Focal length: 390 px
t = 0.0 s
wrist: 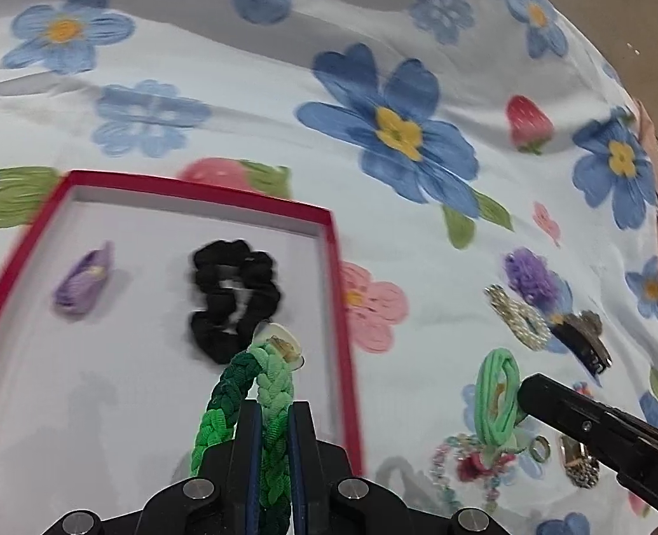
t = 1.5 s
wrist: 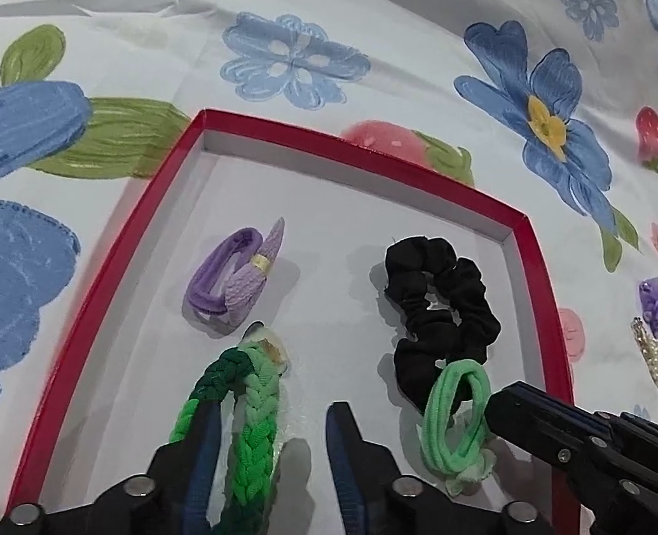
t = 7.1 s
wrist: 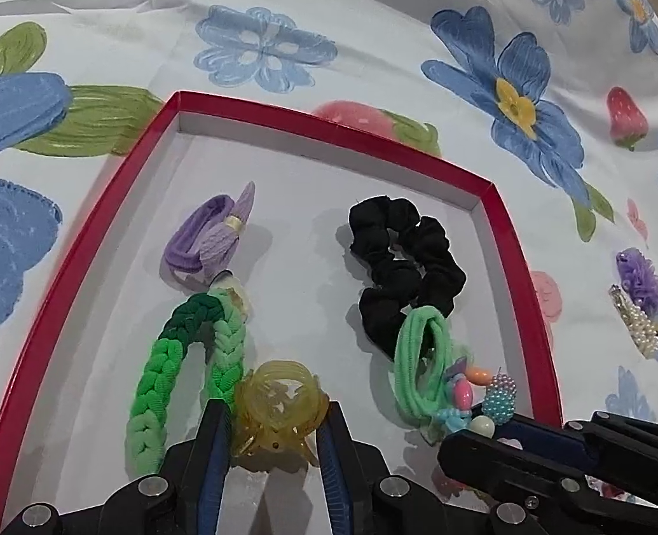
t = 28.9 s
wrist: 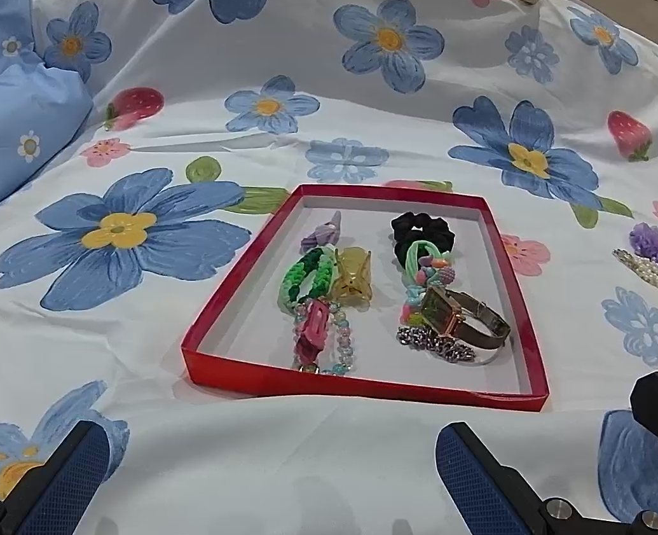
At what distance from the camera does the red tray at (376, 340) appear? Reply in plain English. Maybe 10.3 inches.
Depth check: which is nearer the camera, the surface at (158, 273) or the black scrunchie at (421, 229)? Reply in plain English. The surface at (158, 273) is closer.
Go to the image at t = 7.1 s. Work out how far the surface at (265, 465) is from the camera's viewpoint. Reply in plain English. Its depth is about 4.9 inches.
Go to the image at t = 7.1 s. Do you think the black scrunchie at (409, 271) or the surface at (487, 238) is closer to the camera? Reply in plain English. the black scrunchie at (409, 271)
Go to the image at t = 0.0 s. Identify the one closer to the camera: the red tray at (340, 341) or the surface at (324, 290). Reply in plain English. The red tray at (340, 341) is closest.
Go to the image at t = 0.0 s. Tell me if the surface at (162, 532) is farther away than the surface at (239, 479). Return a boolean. false
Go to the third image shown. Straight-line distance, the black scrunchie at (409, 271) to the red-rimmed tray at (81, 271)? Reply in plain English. Somewhere around 5.4 inches.
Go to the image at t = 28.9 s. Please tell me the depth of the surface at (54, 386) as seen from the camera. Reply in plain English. Somewhere near 7.6 inches.
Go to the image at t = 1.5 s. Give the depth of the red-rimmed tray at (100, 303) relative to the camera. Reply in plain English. Depth: 4.9 inches.
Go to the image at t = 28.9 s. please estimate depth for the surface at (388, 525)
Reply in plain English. The depth is 4.9 inches.
